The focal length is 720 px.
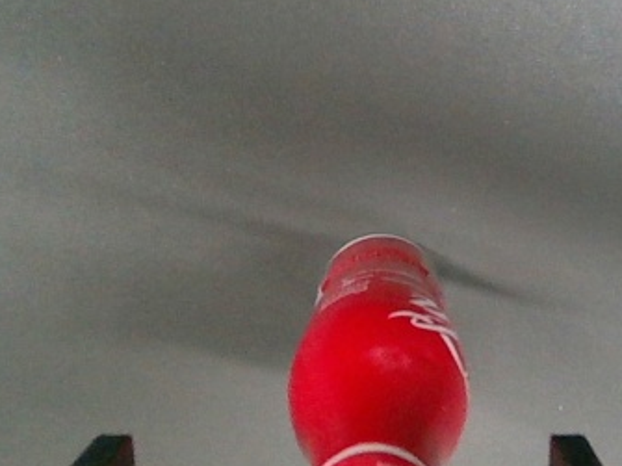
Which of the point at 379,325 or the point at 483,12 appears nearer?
the point at 379,325

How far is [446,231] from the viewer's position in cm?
29.8

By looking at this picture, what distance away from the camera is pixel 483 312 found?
30.3cm

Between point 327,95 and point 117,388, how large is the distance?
6.20 inches

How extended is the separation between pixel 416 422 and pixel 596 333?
0.172 metres

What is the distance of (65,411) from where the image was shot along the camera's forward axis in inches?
12.94

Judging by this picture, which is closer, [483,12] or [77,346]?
[483,12]

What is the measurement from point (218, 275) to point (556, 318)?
14.6 centimetres

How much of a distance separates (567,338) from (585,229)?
0.159 feet

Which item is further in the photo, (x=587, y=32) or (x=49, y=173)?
(x=49, y=173)

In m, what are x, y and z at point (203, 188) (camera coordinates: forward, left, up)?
(0.304, 0.044, 0.019)

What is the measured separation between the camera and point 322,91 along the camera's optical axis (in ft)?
0.959

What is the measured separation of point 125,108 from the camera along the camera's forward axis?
0.989ft

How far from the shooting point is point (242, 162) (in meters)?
0.301

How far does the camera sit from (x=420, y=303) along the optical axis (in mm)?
195

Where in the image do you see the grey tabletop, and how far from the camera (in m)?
(54, 36), 0.299 m

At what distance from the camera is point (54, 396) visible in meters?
0.328

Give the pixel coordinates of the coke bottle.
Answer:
(377,398)

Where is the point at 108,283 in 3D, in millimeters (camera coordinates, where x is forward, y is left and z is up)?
(316, 86, -21)
